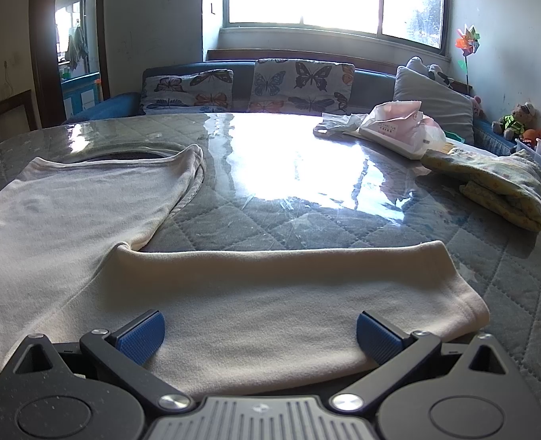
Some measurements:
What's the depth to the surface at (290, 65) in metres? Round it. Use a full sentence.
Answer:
The camera is separated from the surface at (290, 65) by 1.61 metres.
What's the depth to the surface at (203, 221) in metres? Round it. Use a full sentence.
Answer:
The camera is separated from the surface at (203, 221) by 0.23 metres.
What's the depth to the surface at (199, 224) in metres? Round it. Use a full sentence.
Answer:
The camera is separated from the surface at (199, 224) by 0.23 metres.
